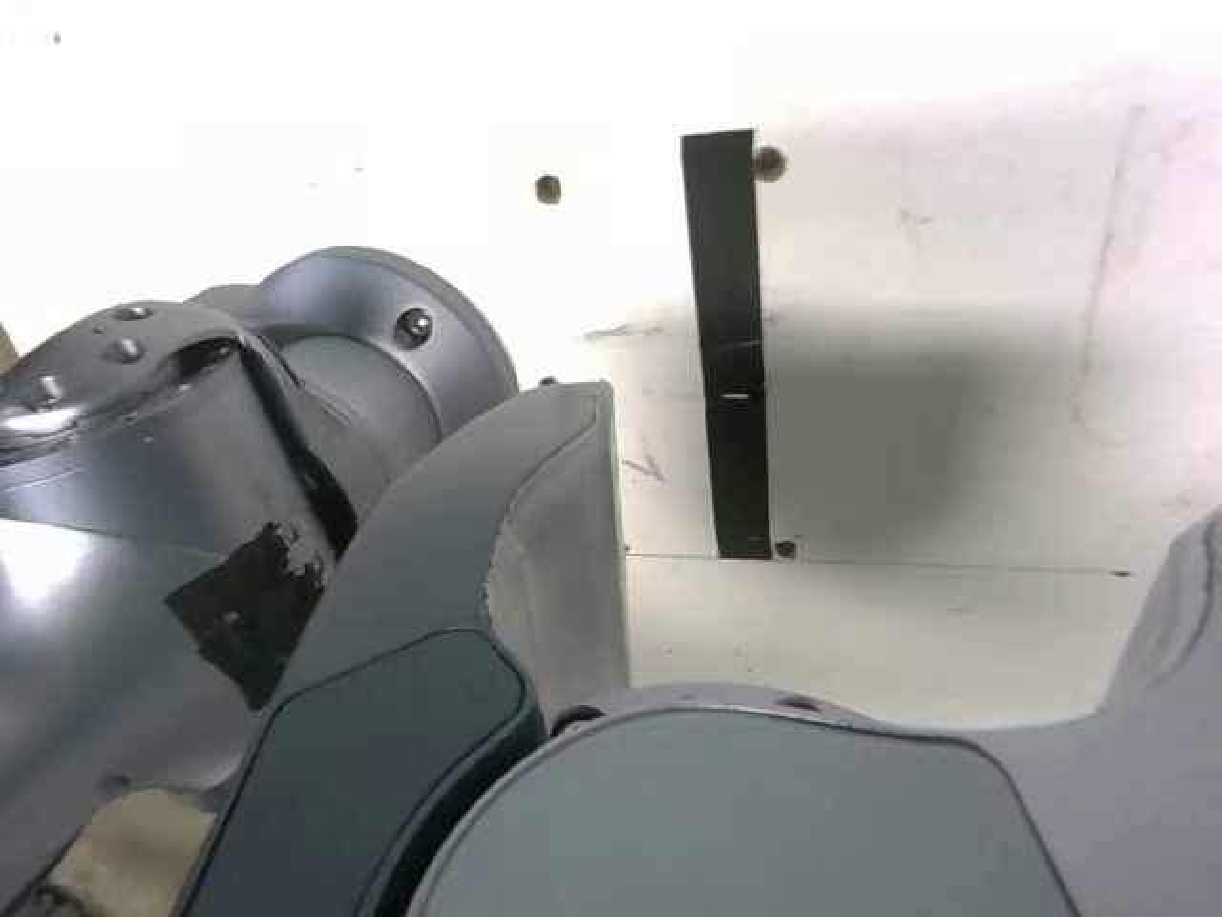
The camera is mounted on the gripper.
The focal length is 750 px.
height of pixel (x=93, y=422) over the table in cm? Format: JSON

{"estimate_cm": 11.7}

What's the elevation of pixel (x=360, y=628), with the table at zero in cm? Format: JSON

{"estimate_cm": 17.2}

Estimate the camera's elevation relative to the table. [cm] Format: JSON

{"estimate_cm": 22.1}

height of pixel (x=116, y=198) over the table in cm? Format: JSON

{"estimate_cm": 0.0}

